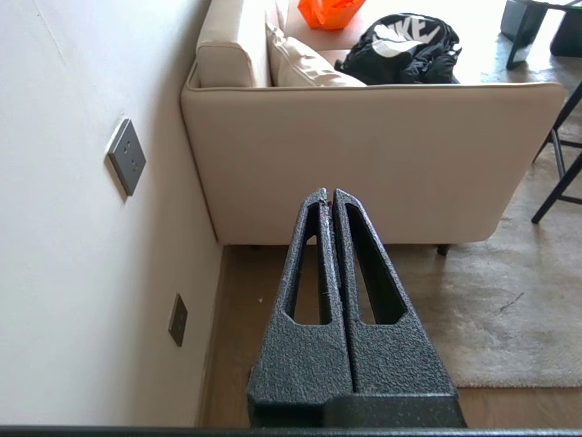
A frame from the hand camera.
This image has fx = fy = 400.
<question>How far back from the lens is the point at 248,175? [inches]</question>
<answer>~39.3 in</answer>
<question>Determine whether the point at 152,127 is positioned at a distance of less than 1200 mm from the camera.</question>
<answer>yes</answer>
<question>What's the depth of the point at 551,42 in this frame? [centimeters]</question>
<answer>~229.0 cm</answer>
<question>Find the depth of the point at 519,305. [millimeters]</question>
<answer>~1209 mm</answer>
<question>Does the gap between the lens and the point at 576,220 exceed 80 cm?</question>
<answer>yes</answer>
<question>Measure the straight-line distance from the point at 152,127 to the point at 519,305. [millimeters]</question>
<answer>~1165 mm</answer>
